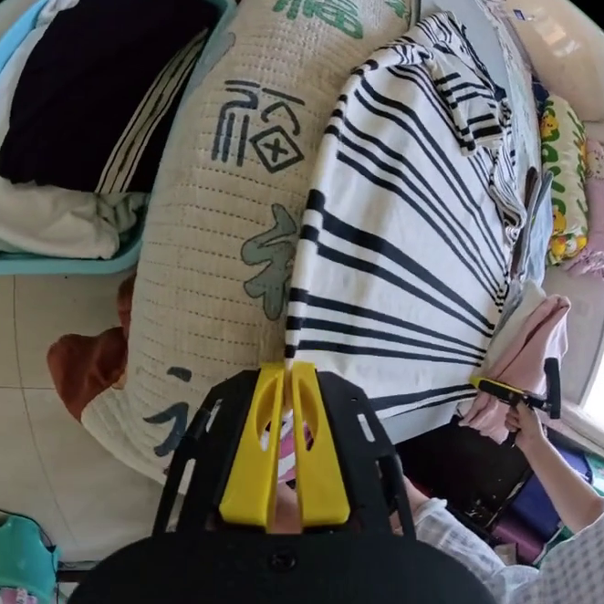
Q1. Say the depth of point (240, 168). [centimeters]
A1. 16.1

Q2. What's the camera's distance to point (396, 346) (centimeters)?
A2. 25.3

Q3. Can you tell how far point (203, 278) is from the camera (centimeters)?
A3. 16.2

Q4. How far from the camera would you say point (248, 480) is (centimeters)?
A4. 5.9

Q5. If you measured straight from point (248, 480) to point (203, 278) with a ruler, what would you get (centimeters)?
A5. 13.1

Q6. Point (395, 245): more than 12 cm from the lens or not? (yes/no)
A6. yes

